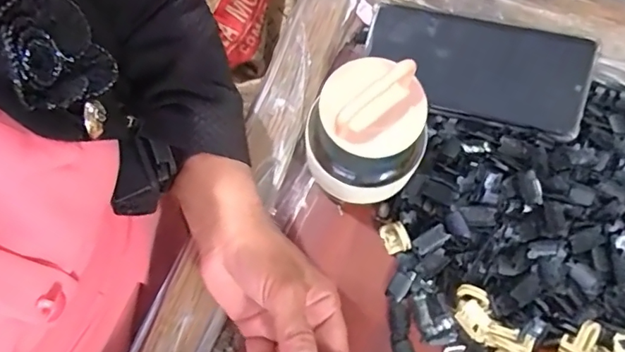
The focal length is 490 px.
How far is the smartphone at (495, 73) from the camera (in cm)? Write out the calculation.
Edges: (366, 47), (587, 92)
Physical size across the view ~ 17.1 cm
Size in the image = sqrt((587 - 366)**2 + (92 - 47)**2) = 226 px
Depth = focal length * physical size / size in the image = 490 * 17.1 / 226 = 37.1 cm
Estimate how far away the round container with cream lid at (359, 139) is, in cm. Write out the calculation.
Edges: (366, 57), (366, 204)
Physical size across the view ~ 9.1 cm
Size in the image = 204 - 57 = 147 px
Depth = focal length * physical size / size in the image = 490 * 9.1 / 147 = 30.3 cm
